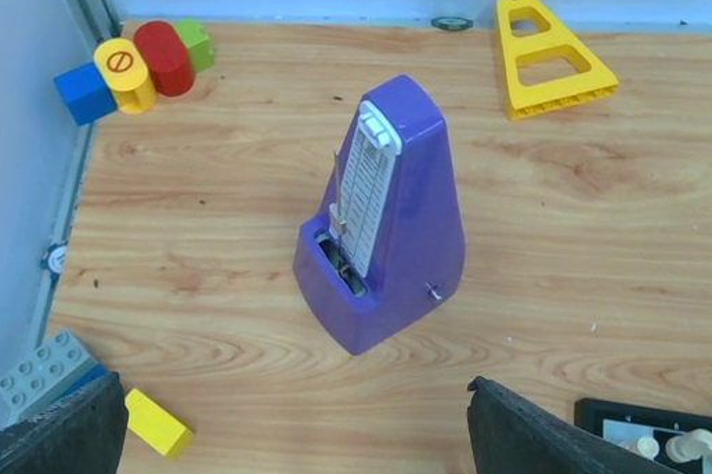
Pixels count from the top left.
(1) Are my fingertips within 100 mm of the board at (x=620, y=422)? Yes or no?
Solution: no
(2) Which way is the metronome from the fingertips, left or right, and how far? No need to be exact.
Solution: right by 48 mm
(3) Question for the scene: gripper goes 300 mm ahead in its facing direction — is the metronome still beyond it? Yes or no?
Solution: no
